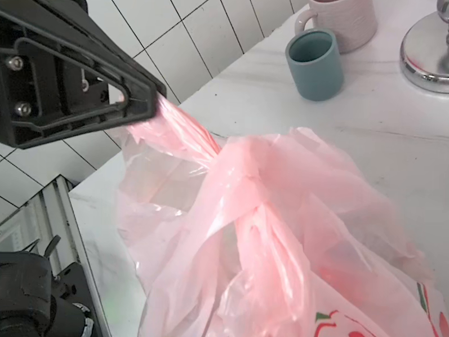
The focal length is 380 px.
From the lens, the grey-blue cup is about 57.3 cm away.
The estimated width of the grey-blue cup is 7.1 cm.
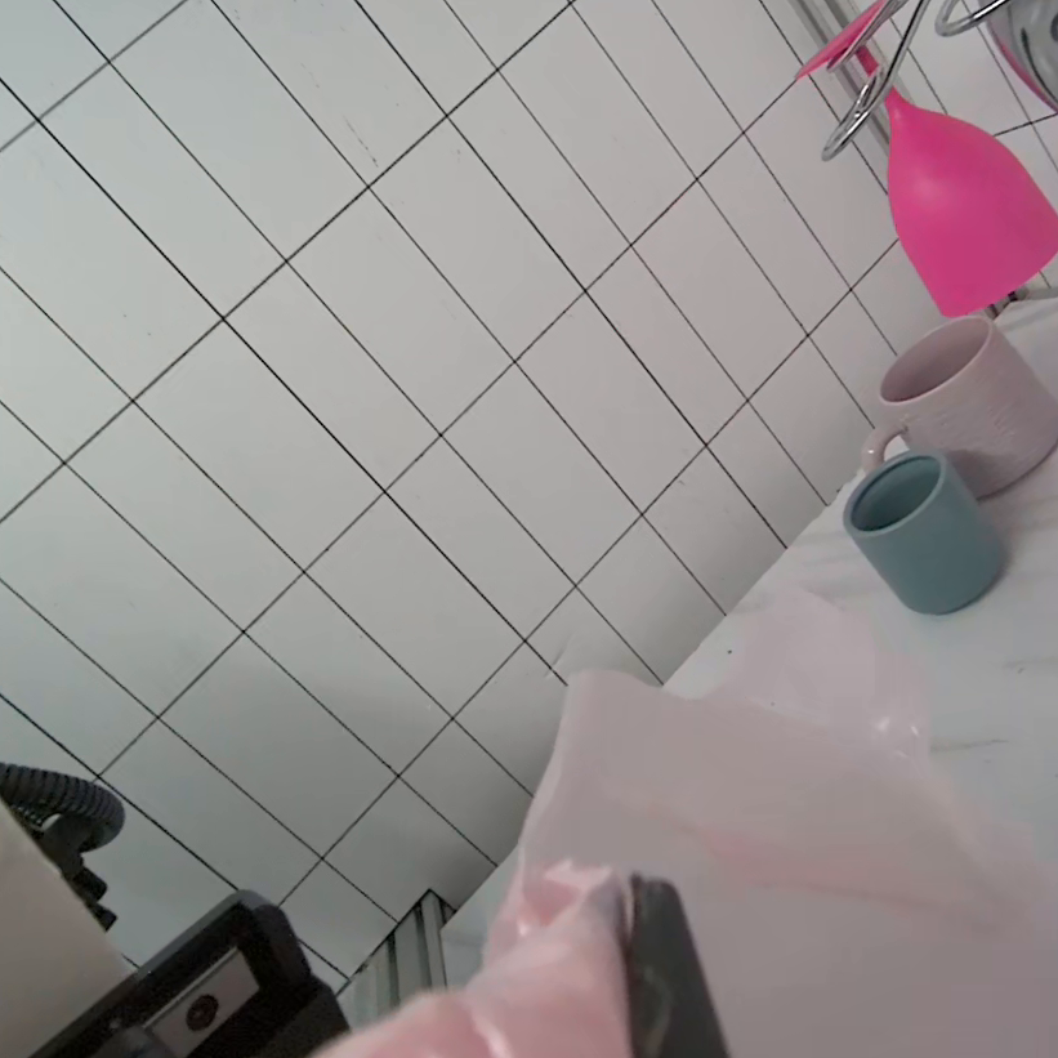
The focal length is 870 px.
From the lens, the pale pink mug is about 57.1 cm away.
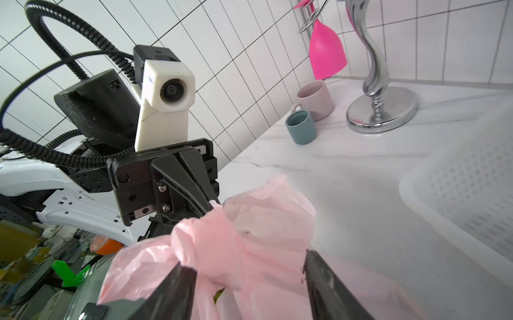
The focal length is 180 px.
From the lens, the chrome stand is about 44.1 cm away.
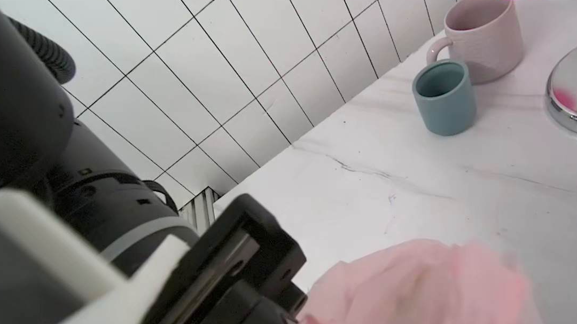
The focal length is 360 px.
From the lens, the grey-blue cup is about 46.4 cm away.
